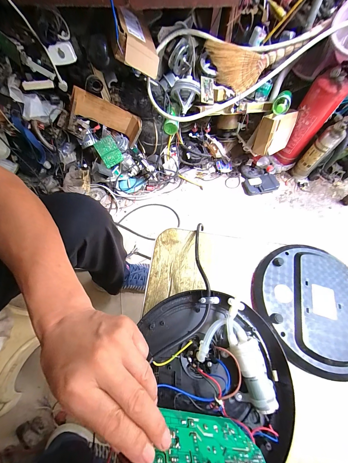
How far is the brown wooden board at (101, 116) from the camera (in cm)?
88.1
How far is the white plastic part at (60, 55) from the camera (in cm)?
68.6
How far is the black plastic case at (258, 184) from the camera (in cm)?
103.5
